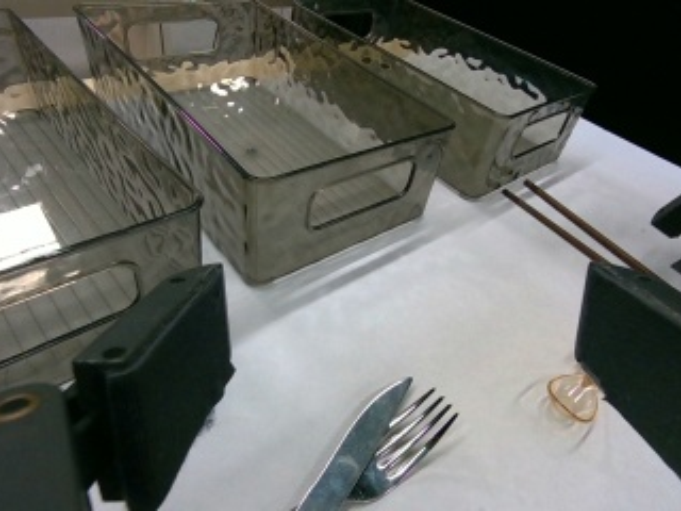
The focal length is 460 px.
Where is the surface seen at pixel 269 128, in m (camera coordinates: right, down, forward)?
(-0.062, -0.111, 0.408)

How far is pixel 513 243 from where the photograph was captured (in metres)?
0.340

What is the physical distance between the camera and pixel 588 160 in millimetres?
456

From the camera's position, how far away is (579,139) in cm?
48.9

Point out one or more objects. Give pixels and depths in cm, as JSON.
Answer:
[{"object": "knife blade", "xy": [354, 452], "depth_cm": 20.4}, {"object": "fork tines", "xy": [407, 435], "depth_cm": 21.8}]

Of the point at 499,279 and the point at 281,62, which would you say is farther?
the point at 281,62

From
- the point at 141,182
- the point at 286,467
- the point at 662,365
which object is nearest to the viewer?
the point at 662,365

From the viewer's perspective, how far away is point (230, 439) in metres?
0.207

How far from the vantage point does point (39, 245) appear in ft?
0.894

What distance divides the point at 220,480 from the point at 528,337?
187 millimetres

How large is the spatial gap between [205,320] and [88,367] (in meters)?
0.025

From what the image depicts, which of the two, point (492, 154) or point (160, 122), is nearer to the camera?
point (160, 122)

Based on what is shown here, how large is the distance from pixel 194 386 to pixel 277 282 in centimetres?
19.7

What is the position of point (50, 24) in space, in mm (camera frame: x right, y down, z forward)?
(-247, -197, 407)

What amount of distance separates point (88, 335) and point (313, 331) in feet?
0.353

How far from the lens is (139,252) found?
195 mm

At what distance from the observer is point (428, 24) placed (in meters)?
0.516

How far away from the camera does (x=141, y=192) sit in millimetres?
259
